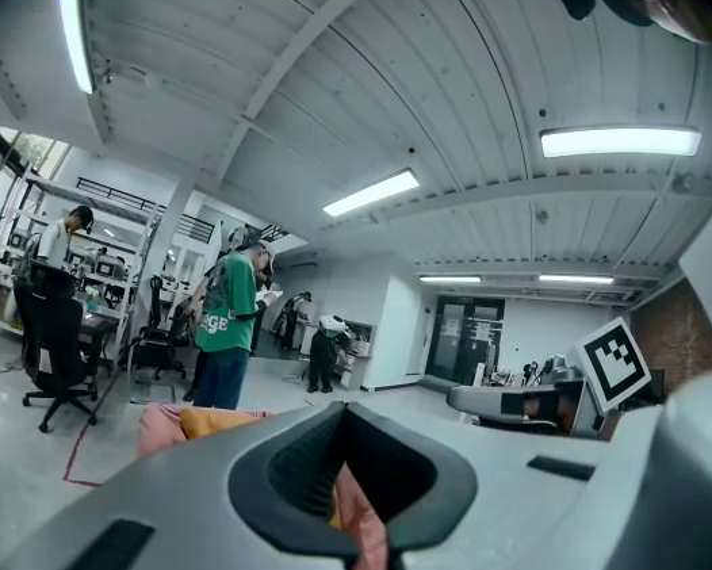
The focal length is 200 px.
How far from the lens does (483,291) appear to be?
16.140 ft

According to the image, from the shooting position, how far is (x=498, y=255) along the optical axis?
10.761 feet

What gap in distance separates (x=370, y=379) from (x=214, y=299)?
331.2 cm

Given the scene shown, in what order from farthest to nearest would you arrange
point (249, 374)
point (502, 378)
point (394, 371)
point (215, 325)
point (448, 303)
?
1. point (448, 303)
2. point (394, 371)
3. point (249, 374)
4. point (502, 378)
5. point (215, 325)

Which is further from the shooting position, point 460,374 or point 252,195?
point 460,374

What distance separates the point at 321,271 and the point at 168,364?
4.308 meters

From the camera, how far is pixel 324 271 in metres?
5.408

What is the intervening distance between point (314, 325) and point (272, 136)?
4.182 m

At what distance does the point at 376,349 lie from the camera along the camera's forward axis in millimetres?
3841

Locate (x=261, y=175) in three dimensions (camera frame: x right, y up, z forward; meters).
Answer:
(-1.284, 1.558, 2.539)

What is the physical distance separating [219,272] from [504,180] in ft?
8.880

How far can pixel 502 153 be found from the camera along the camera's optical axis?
4.946 feet

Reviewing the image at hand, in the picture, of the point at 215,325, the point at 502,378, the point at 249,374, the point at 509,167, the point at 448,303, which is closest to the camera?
the point at 215,325

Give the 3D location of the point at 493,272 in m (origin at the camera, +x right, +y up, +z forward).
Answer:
(2.632, 0.275, 3.554)

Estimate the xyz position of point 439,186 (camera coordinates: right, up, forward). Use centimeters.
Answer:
(95.7, 114.6, 218.6)

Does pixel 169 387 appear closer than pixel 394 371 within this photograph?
Yes

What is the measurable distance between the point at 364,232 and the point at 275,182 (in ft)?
5.724

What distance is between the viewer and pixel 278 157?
2.183m

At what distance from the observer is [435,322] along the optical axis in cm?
582.8

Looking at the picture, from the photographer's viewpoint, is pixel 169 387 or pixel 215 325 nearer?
pixel 215 325

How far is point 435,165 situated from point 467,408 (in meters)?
2.330

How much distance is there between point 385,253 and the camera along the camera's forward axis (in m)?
4.376

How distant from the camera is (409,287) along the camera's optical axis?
15.484 ft
